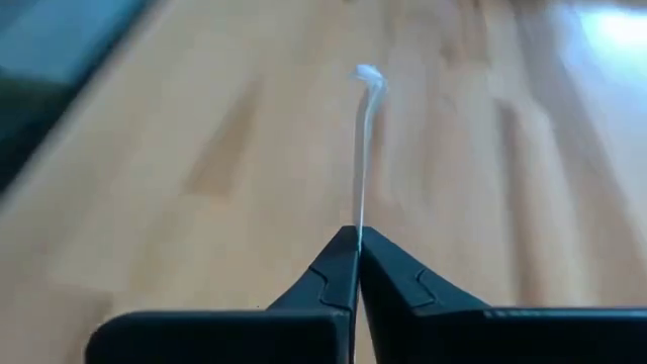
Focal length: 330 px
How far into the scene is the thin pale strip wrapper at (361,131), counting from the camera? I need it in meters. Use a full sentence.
The camera is separated from the thin pale strip wrapper at (361,131) by 0.248 meters.
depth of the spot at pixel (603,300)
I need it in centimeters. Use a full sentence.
The spot at pixel (603,300) is at a depth of 19.0 centimeters.
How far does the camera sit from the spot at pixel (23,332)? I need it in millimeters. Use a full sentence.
The z-distance from the camera to the spot at pixel (23,332) is 167 millimeters.
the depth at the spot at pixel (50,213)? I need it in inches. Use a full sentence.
The distance from the camera to the spot at pixel (50,213) is 7.9 inches.
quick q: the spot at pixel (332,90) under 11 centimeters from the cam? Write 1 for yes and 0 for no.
0
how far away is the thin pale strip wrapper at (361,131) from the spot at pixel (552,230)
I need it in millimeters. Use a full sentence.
The spot at pixel (552,230) and the thin pale strip wrapper at (361,131) are 144 millimeters apart.
